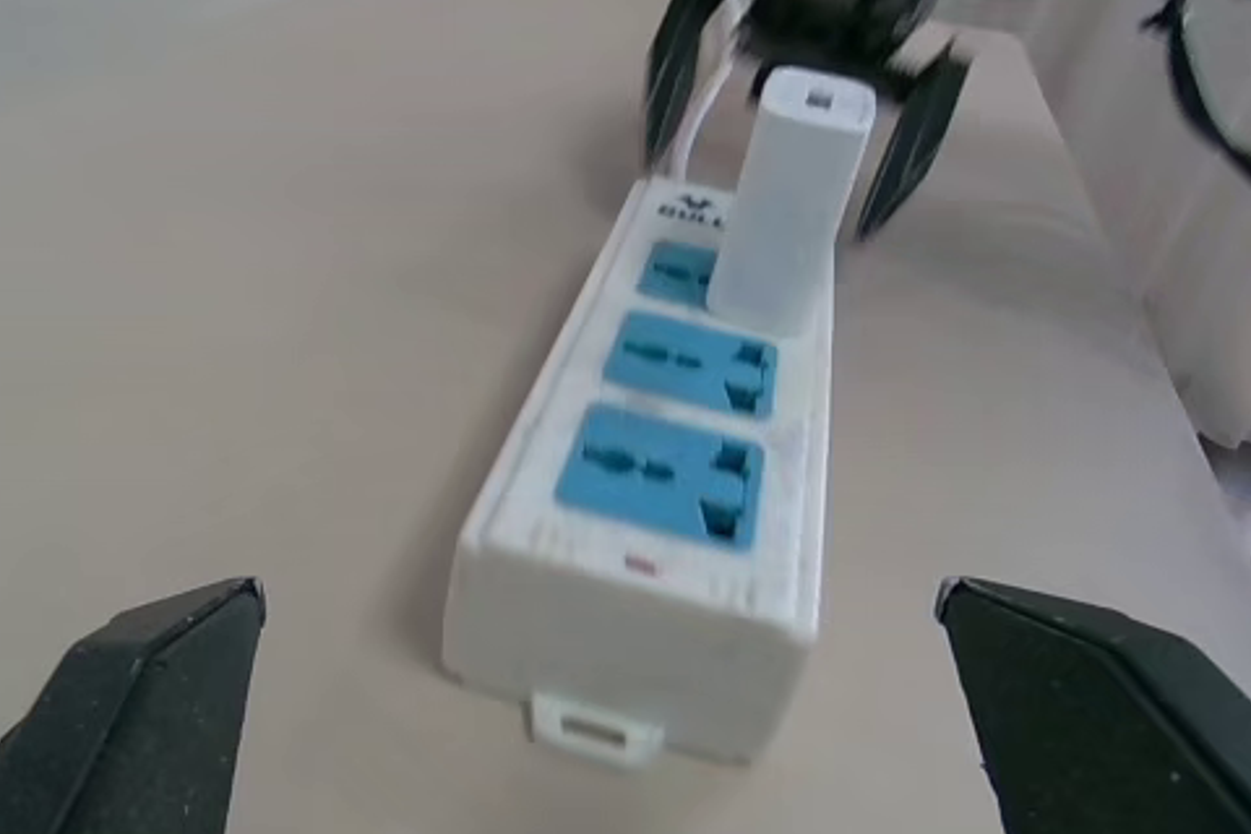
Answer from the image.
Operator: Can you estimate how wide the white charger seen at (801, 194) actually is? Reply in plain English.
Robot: The physical width of the white charger seen at (801, 194) comes out to 2.2cm.
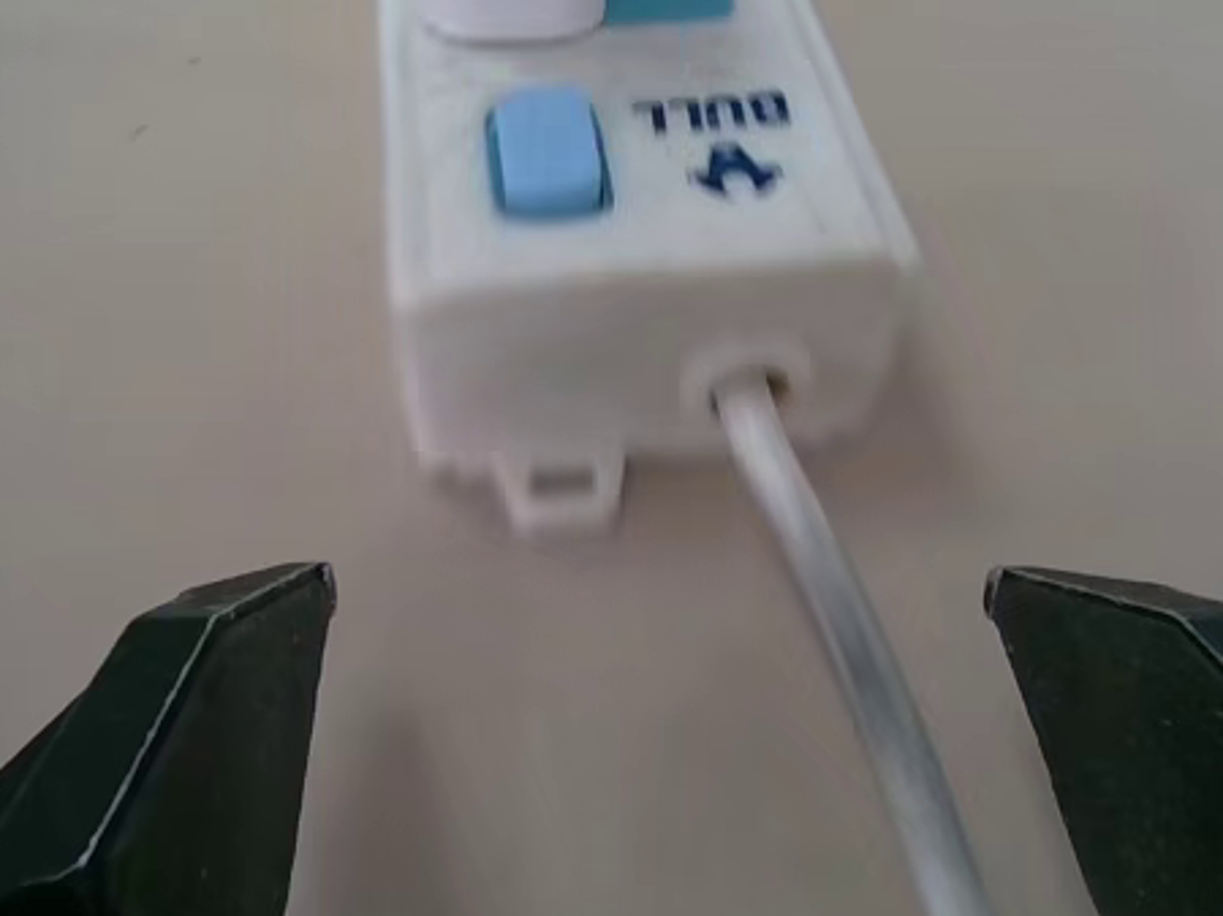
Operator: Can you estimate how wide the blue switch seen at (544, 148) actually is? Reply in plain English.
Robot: The physical width of the blue switch seen at (544, 148) comes out to 1.3cm.
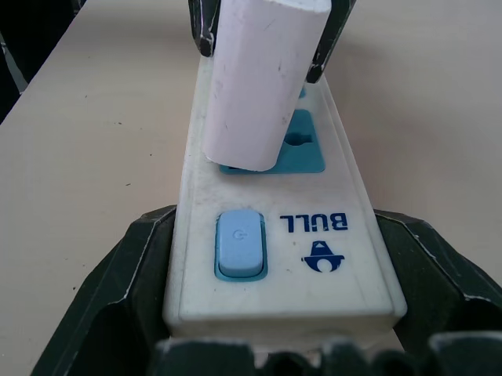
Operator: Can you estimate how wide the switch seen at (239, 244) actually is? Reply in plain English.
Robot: The physical width of the switch seen at (239, 244) comes out to 1.2cm.
